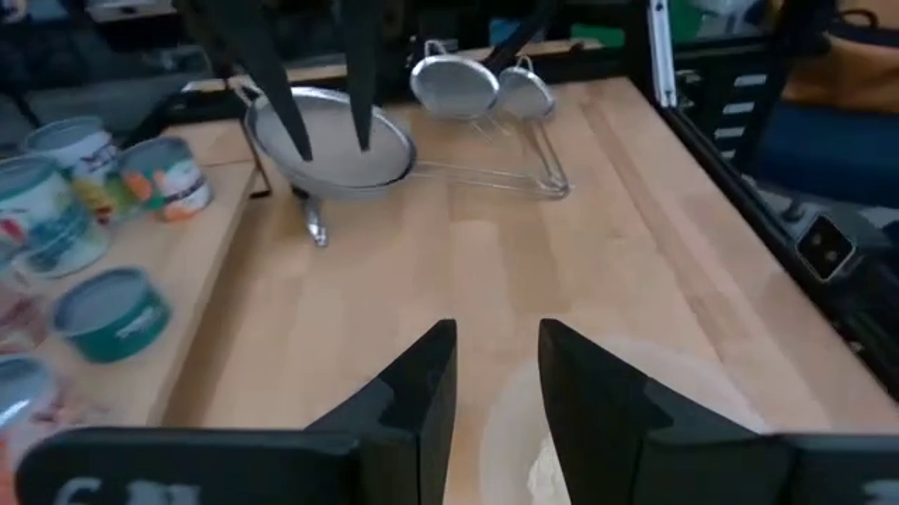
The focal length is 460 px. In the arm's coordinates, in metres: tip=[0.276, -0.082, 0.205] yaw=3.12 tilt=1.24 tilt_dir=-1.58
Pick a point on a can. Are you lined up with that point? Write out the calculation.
Can: at (163, 176)
Spot straight below the gripper: below the image
Gap right in the image ≈ -0.279 m
Gap up in the image ≈ 0.289 m
Image right, in the arm's axes = (cos(yaw), sin(yaw)) = (cos(3.12), sin(3.12)) = (-1.000, 0.022)
Image up, in the arm's axes = (-sin(yaw), cos(yaw)) = (-0.022, -1.000)
Move = gap right × image right + gap up × image up = -0.279 × (-1.000, 0.022) + 0.289 × (-0.022, -1.000) = (0.273, -0.295) m
Target = tip + move = (0.276, -0.082) + (0.273, -0.295) = (0.549, -0.377) m
Distance to move = √(0.273² + (-0.295)²) = 0.402 m
Lined up (within 0.02 m)? 0.402 ≥ 0.02, so no
